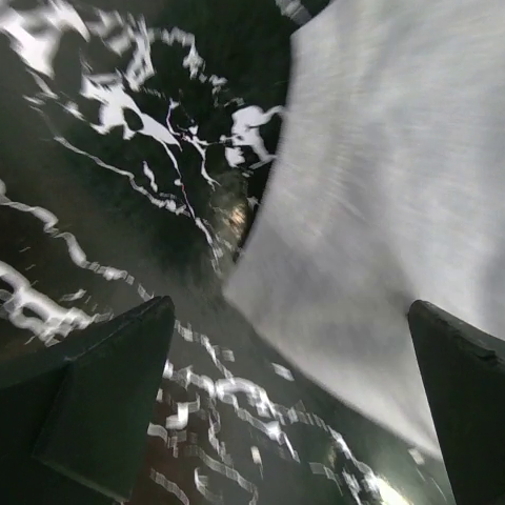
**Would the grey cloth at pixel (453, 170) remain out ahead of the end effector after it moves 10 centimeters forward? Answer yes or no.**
No

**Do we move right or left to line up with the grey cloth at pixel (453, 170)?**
Should be right.

